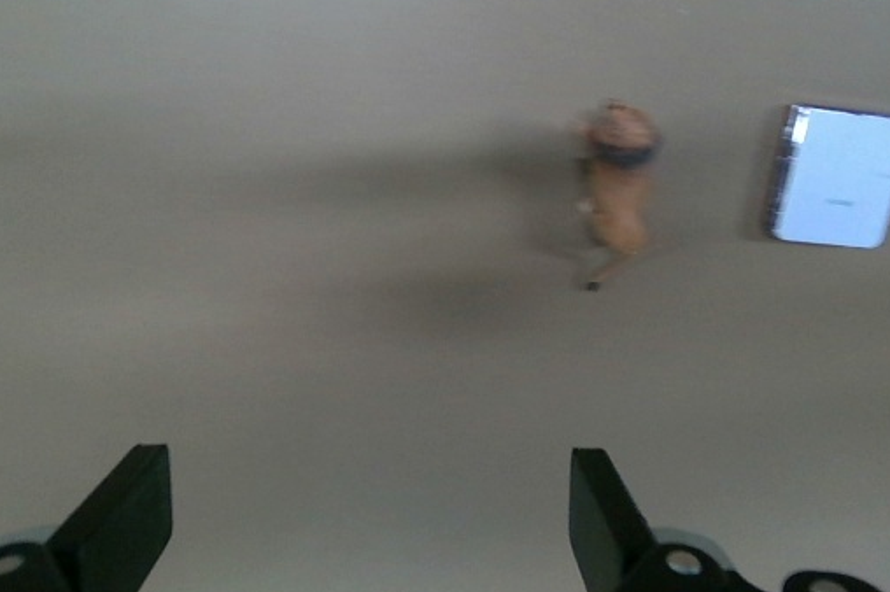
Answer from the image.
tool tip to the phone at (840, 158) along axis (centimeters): 26.8
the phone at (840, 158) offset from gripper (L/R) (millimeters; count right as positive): +278
